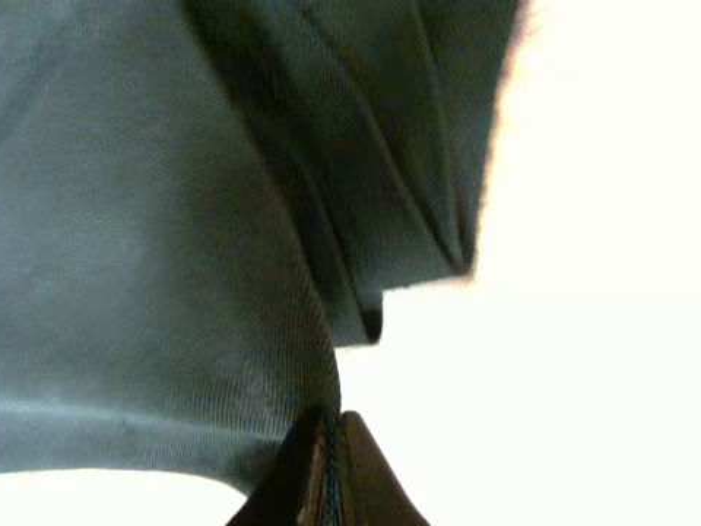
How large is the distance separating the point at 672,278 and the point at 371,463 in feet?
0.38

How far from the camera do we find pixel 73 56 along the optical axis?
112 millimetres

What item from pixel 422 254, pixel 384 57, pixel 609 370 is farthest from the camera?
pixel 609 370

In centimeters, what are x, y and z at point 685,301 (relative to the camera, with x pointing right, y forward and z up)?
(9.8, 14.3, -1.1)

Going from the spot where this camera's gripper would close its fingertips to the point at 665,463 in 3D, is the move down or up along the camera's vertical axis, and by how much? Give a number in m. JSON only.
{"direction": "down", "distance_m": 0.040}

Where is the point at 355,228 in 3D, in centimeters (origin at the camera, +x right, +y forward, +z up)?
(0.1, 13.2, 1.0)

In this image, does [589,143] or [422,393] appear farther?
[422,393]

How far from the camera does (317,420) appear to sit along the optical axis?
0.282ft

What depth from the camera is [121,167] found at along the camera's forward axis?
4.86 inches

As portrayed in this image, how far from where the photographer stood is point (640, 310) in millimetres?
145

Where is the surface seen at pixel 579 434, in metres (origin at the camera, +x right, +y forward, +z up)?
(0.082, 0.173, -0.061)

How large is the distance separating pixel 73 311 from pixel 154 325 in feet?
0.09

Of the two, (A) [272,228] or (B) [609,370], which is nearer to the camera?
(A) [272,228]

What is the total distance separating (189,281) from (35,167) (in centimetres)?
5.2

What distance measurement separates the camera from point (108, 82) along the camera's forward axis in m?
0.12

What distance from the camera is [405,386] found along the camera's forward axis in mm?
163

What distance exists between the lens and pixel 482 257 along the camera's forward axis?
0.14 m

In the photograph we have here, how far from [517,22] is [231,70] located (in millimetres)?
67

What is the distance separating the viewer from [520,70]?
111 millimetres

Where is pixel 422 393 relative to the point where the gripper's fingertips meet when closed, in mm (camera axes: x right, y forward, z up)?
(29, 70, -10)

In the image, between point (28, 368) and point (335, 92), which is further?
point (28, 368)

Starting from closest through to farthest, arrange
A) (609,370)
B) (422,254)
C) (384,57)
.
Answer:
(384,57)
(422,254)
(609,370)

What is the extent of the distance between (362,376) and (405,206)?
6.3cm

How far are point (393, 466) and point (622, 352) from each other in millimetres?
91

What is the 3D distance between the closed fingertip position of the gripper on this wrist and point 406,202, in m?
0.06

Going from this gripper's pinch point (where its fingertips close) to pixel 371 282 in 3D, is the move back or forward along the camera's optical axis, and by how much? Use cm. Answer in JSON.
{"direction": "forward", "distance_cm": 4.5}

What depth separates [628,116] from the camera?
0.12 metres
